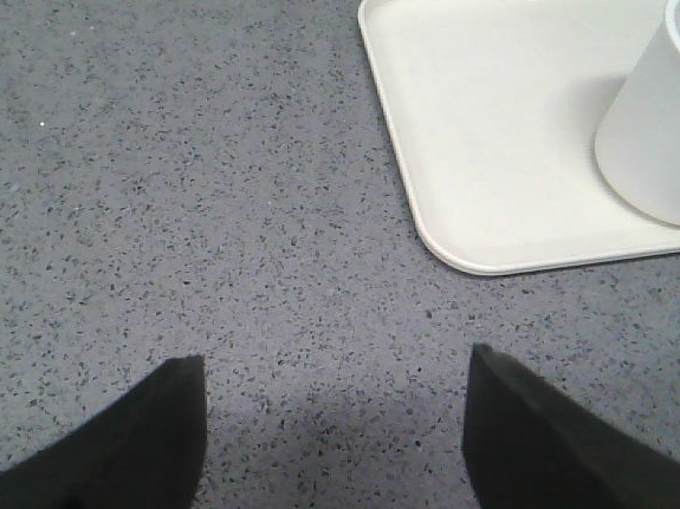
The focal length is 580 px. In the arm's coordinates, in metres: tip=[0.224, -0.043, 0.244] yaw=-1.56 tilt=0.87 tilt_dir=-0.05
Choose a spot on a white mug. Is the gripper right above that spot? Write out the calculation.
White mug: at (655, 135)
Spot straight below the gripper: (297, 503)
Offset right in the image ≈ 0.153 m
Offset up in the image ≈ 0.156 m
Image right, in the arm's axes = (cos(yaw), sin(yaw)) = (cos(-1.56), sin(-1.56)) = (0.011, -1.000)
Image up, in the arm's axes = (-sin(yaw), cos(yaw)) = (1.000, 0.011)
Move = offset right · image right + offset up · image up = 0.153 · (0.011, -1.000) + 0.156 · (1.000, 0.011) = (0.158, -0.151) m
Goal = tip + move = (0.224, -0.043) + (0.158, -0.151) = (0.382, -0.194) m
Length of the move = √(0.158² + (-0.151)²) = 0.219 m
Lined up (within 0.02 m)? 0.219 ≥ 0.02, so no
